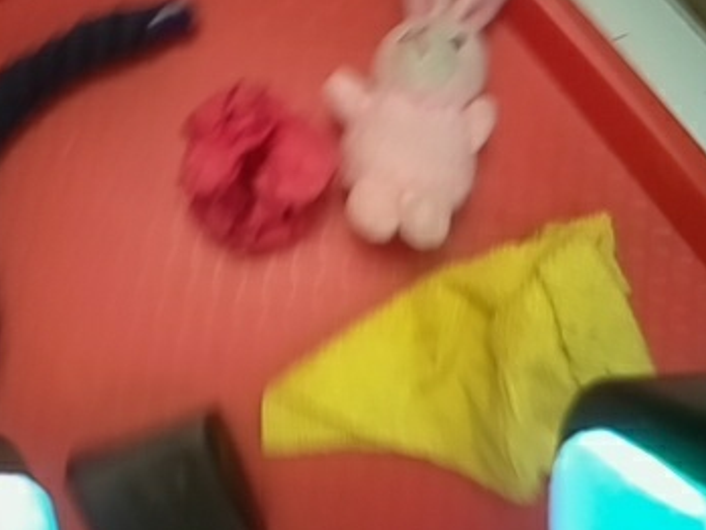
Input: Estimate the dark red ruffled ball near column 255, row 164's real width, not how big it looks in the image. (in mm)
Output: 43 mm or so.
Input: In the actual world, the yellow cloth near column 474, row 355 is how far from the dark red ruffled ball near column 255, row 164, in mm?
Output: Close to 83 mm.
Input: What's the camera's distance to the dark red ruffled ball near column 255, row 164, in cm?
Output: About 18.8 cm from the camera.
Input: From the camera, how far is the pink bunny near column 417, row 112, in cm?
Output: 19.4 cm or so.
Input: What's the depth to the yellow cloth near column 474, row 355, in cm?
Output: Approximately 19.3 cm.
